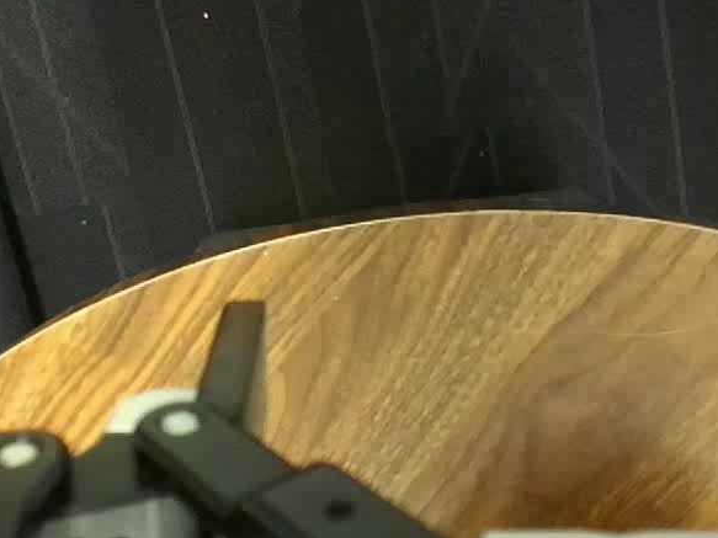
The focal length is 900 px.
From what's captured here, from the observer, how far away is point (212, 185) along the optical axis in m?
1.27

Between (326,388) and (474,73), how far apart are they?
933 millimetres

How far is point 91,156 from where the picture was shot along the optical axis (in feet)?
4.16

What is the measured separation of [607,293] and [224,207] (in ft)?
3.22

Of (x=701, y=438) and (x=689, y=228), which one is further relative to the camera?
(x=701, y=438)

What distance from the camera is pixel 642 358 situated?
35.6cm

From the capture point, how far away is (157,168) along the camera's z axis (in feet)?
4.17

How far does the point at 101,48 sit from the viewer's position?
4.030 feet

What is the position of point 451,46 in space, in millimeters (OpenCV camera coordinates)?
(124, -301, 1213)

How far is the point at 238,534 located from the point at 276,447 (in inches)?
10.94

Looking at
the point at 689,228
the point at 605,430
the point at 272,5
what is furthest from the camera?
the point at 272,5

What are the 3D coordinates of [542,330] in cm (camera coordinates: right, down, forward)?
(7.1, 2.4, 35.3)

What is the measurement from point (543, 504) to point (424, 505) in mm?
49

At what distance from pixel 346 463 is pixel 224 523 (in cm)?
27.9

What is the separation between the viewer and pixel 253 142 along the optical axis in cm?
125.5

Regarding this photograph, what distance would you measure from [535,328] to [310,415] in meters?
0.10

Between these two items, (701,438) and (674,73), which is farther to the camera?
(674,73)

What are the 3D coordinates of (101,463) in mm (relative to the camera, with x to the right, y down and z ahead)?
(-33, 25, 116)

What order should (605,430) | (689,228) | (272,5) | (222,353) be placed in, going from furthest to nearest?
(272,5) > (605,430) > (689,228) > (222,353)

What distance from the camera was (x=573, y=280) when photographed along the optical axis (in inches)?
13.64

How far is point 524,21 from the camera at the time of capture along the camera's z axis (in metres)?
1.20

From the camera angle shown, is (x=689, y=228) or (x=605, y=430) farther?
(x=605, y=430)

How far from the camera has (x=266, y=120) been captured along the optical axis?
124.6cm
